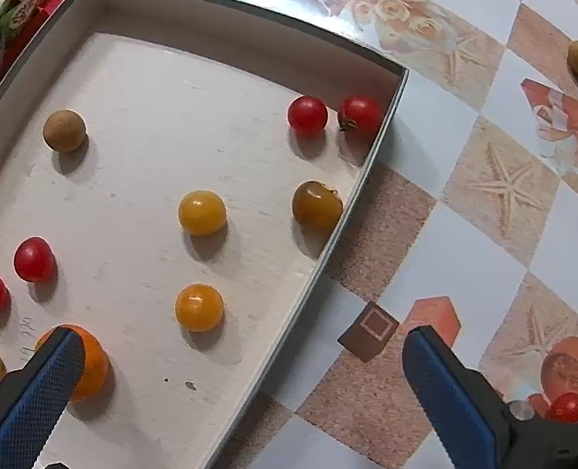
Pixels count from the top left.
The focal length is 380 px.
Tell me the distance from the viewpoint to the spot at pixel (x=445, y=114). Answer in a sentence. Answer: The spot at pixel (x=445, y=114) lies at roughly 19.4 centimetres from the camera.
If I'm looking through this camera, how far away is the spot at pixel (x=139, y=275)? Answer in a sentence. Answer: The z-distance from the camera to the spot at pixel (x=139, y=275) is 17.6 centimetres.
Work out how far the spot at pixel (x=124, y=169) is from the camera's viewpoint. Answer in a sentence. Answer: In camera coordinates, the spot at pixel (x=124, y=169) has a depth of 18.7 centimetres.
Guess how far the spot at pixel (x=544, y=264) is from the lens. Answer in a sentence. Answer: The distance between the lens and the spot at pixel (x=544, y=264) is 17.9 centimetres.
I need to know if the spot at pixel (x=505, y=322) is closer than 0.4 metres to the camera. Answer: yes
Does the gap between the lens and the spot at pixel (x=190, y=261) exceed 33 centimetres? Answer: no
